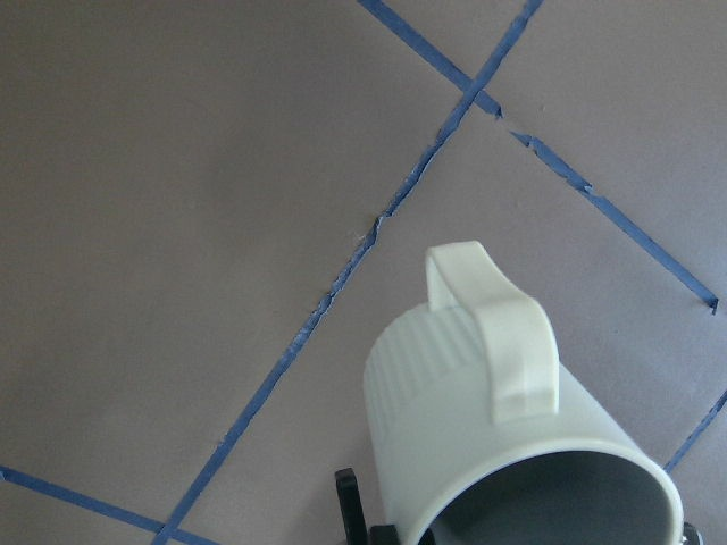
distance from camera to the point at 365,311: 38.8 cm.
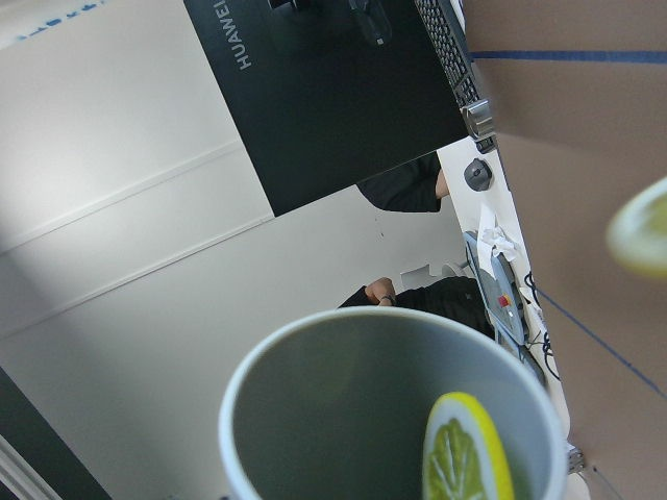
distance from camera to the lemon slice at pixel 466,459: 14.2 cm.
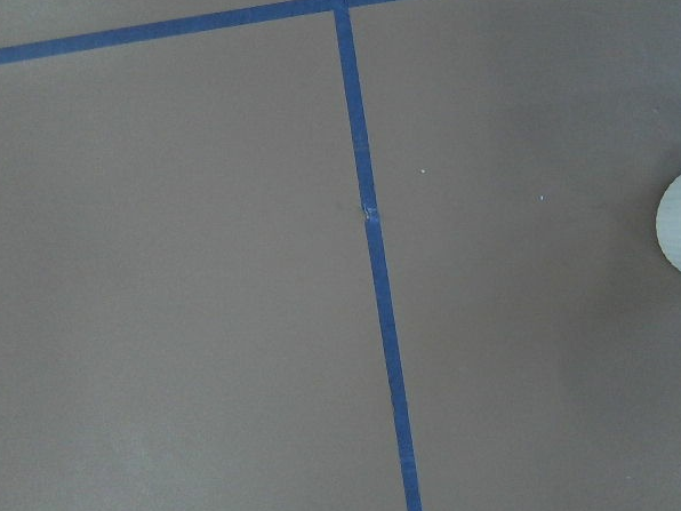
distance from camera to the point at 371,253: 34.4 cm.
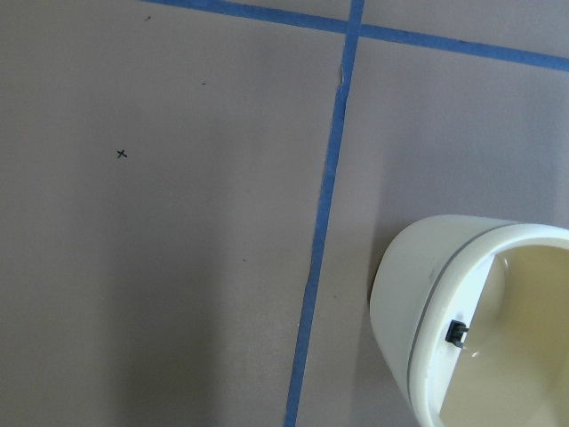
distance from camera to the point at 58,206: 32.5 cm.
